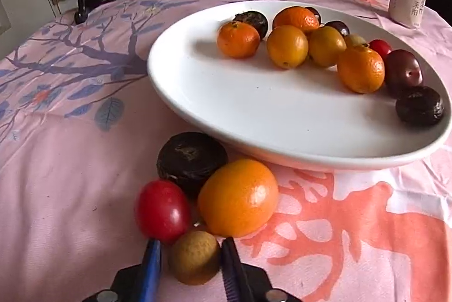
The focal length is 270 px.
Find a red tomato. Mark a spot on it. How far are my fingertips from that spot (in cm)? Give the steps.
Where the fingertips would meet: pixel (194, 252), depth: about 12.9 cm
Red tomato: pixel (162, 210), depth: about 12.4 cm
Forward = object depth - fingertip depth = 12.4 - 12.9 = -0.5 cm
Right of the fingertips: about -1.5 cm
Down from the fingertips: about -2.1 cm
Distance = sqrt(forward^2 + right^2 + down^2) = sqrt((-0.5)^2 + (-1.5)^2 + (-2.1)^2) = 2.6 cm
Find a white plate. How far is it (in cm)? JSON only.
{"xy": [299, 118], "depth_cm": 17.3}
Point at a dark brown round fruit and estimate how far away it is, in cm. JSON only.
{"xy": [419, 106], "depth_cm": 13.4}
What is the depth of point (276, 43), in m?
0.196
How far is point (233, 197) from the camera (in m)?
0.116
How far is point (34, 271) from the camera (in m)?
0.135
